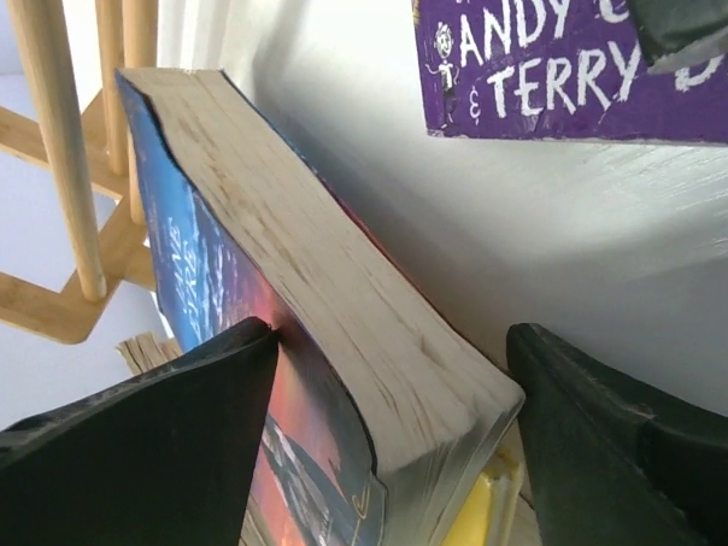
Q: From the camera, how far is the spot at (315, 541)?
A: It's about 17 cm away.
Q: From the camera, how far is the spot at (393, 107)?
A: It's about 17 cm away.
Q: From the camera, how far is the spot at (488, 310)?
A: It's about 16 cm away.
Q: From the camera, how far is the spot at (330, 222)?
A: It's about 15 cm away.
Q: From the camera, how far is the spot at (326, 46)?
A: It's about 19 cm away.
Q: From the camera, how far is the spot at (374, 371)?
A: It's about 12 cm away.
